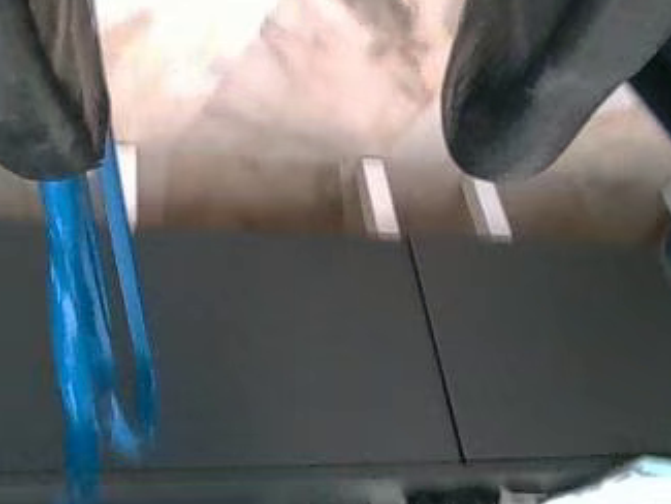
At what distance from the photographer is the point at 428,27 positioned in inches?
43.56

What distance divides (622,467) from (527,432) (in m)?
0.122

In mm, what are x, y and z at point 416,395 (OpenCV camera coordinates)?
(93, 167, 998)

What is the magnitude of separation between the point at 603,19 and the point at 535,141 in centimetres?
2.5

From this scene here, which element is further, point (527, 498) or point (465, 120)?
point (527, 498)

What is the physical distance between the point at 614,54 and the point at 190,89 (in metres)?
1.107

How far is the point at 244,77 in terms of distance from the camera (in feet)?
3.712

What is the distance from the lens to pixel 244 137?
4.064 ft

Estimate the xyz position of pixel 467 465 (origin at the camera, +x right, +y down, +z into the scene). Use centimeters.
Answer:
(14.9, 24.1, 97.5)

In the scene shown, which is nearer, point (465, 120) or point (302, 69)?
point (465, 120)

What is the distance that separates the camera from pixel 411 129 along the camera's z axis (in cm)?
127.8

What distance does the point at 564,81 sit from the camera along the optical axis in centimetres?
7.8

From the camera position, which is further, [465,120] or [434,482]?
[434,482]

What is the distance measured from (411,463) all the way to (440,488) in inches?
2.27

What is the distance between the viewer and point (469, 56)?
0.305 feet

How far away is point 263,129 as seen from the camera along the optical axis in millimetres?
1227

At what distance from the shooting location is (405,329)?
1.046 meters

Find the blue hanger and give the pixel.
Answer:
(79, 312)
